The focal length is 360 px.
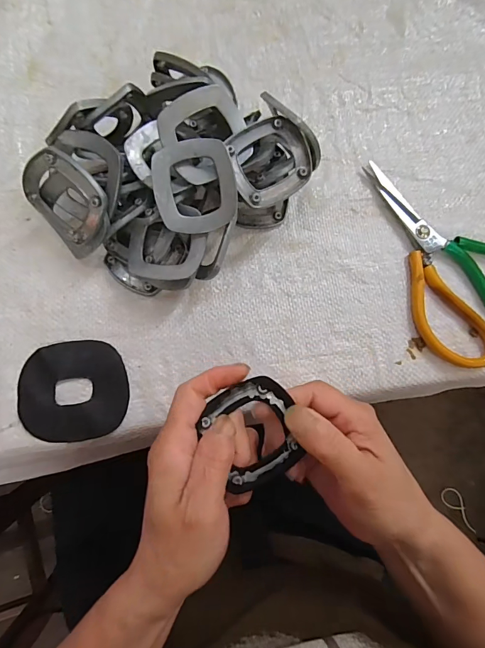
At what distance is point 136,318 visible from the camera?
0.973 ft

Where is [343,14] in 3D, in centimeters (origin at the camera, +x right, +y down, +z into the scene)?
(9.9, -30.1, 35.5)

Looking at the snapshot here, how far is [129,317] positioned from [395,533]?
23.5 centimetres

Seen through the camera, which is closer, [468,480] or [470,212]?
[470,212]

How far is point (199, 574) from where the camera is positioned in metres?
0.188

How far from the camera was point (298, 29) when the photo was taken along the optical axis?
1.149ft

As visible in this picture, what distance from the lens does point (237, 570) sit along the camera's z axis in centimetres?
32.9

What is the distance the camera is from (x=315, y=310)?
30.9 cm

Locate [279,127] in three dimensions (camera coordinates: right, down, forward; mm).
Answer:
(27, -142, 264)

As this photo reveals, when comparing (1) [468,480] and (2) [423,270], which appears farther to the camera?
(1) [468,480]

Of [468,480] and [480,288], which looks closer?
[480,288]

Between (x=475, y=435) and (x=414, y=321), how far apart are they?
909 mm

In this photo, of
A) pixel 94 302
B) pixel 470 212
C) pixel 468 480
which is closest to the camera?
pixel 94 302

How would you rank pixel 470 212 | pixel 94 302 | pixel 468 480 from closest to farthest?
pixel 94 302 < pixel 470 212 < pixel 468 480

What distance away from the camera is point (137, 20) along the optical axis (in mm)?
340

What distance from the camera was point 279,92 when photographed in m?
0.337

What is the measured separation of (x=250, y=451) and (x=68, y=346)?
0.554ft

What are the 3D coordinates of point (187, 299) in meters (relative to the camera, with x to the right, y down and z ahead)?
(-0.046, -0.021, 0.303)

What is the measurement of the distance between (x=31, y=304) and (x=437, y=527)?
12.92 inches

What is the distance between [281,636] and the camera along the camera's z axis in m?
0.245

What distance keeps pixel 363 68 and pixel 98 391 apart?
378mm

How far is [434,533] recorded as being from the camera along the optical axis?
0.711ft

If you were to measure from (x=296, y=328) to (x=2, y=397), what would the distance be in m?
0.237
